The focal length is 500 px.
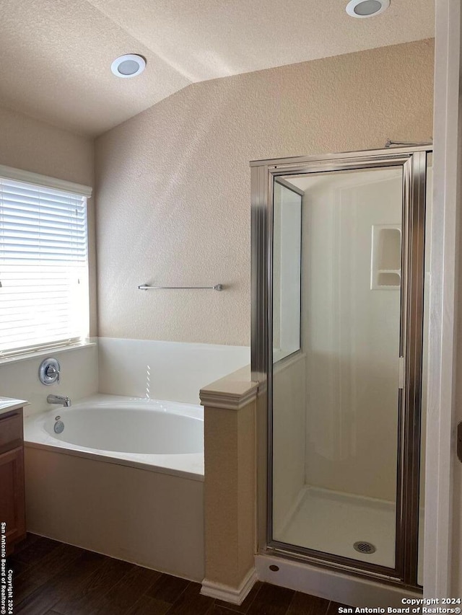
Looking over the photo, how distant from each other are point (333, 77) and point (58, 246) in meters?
1.97

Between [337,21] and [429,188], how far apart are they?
107 centimetres

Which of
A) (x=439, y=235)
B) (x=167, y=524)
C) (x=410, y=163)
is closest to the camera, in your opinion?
(x=439, y=235)

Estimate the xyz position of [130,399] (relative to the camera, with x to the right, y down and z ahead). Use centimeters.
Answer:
(-69, 64, 347)

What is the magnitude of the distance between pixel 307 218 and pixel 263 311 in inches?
25.1

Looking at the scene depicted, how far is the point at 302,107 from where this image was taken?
2.86 metres

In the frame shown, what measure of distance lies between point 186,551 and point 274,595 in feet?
1.37

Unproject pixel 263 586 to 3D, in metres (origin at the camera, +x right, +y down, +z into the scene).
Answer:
(0.14, 1.22, 2.19)

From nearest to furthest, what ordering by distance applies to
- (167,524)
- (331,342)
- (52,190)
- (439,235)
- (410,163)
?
(439,235) → (410,163) → (167,524) → (331,342) → (52,190)

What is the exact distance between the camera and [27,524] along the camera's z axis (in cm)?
263

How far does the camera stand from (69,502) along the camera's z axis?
2.49 meters

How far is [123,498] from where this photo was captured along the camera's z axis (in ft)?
7.72

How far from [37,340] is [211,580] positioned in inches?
71.3

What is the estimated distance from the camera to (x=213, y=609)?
80.4 inches

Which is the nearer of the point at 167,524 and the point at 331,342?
the point at 167,524

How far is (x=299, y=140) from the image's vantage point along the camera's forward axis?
2879 millimetres

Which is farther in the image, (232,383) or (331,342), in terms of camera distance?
(331,342)

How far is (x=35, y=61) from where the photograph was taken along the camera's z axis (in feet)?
8.53

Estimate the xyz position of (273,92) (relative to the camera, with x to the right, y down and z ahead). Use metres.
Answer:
(0.25, -1.26, 2.94)

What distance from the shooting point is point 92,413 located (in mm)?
3277

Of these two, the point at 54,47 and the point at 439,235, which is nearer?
the point at 439,235

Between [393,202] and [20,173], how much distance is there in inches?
82.4

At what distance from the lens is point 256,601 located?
82.2 inches
